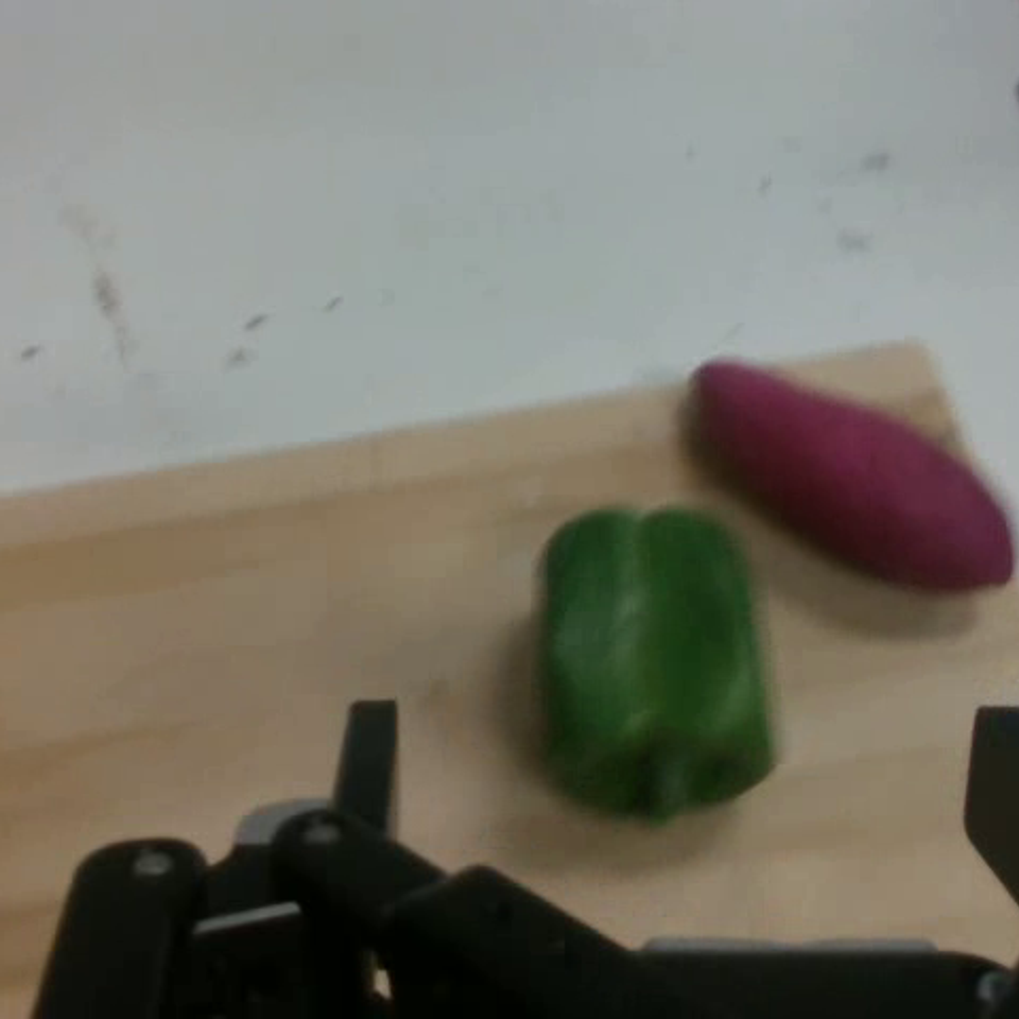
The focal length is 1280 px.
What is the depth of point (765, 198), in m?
0.48
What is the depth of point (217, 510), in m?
0.43
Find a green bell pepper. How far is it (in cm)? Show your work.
Pixel: (648, 648)
Edges: (634, 510), (668, 816)
Span in pixels = √((668 − 634)² + (816 − 510)²) = 308 px
True span ≈ 8.5 cm
Depth = focal length × true span / span in pixels = 1280 × 8.5 / 308 = 35.3 cm
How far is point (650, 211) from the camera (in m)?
0.49
